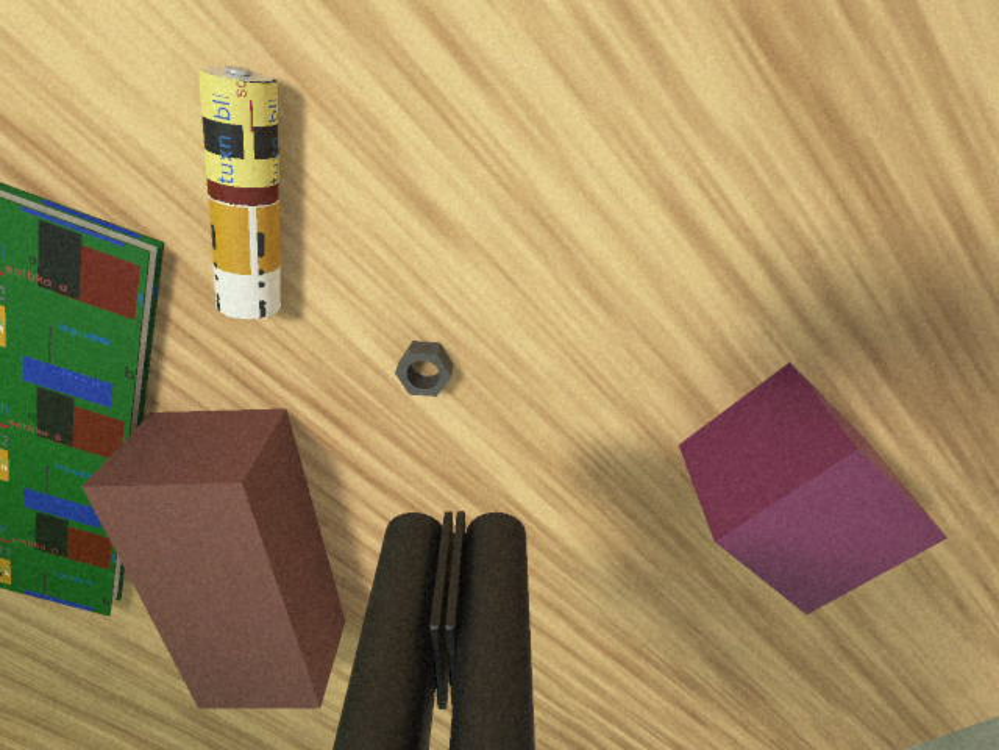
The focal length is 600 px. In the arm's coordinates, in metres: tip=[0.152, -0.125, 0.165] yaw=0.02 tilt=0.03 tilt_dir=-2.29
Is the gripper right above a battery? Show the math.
Battery: pixel (242, 188)
Spot straight below the gripper: (482, 334)
Gap right in the image ≈ -0.061 m
Gap up in the image ≈ 0.052 m
Image right, in the arm's axes = (cos(yaw), sin(yaw)) = (cos(0.02), sin(0.02)) = (1.000, 0.020)
Image up, in the arm's axes = (-sin(yaw), cos(yaw)) = (-0.020, 1.000)
Move = gap right × image right + gap up × image up = -0.061 × (1.000, 0.020) + 0.052 × (-0.020, 1.000) = (-0.062, 0.051) m
Target = tip + move = (0.152, -0.125) + (-0.062, 0.051) = (0.090, -0.074) m
Distance to move = √((-0.062)² + 0.051²) = 0.080 m
Lined up (within 0.02 m)? 0.080 ≥ 0.02, so no
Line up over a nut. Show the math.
Nut: pixel (419, 380)
Spot straight below the gripper: (482, 334)
Gap right in the image ≈ -0.021 m
Gap up in the image ≈ -0.015 m
Image right, in the arm's axes = (cos(yaw), sin(yaw)) = (cos(0.02), sin(0.02)) = (1.000, 0.020)
Image up, in the arm's axes = (-sin(yaw), cos(yaw)) = (-0.020, 1.000)
Move = gap right × image right + gap up × image up = -0.021 × (1.000, 0.020) + (-0.015) × (-0.020, 1.000) = (-0.021, -0.015) m
Target = tip + move = (0.152, -0.125) + (-0.021, -0.015) = (0.131, -0.140) m
Distance to move = √((-0.021)² + (-0.015)²) = 0.026 m
Lined up to begin with (within 0.02 m)? 0.026 ≥ 0.02, so no
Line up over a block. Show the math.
Block: pixel (803, 494)
Spot straight below the gripper: (482, 334)
Gap right in the image ≈ 0.092 m
Gap up in the image ≈ -0.026 m
Image right, in the arm's axes = (cos(yaw), sin(yaw)) = (cos(0.02), sin(0.02)) = (1.000, 0.020)
Image up, in the arm's axes = (-sin(yaw), cos(yaw)) = (-0.020, 1.000)
Move = gap right × image right + gap up × image up = 0.092 × (1.000, 0.020) + (-0.026) × (-0.020, 1.000) = (0.093, -0.024) m
Target = tip + move = (0.152, -0.125) + (0.093, -0.024) = (0.245, -0.149) m
Distance to move = √(0.093² + (-0.024)²) = 0.096 m
Lined up to begin with (within 0.02 m)? 0.096 ≥ 0.02, so no
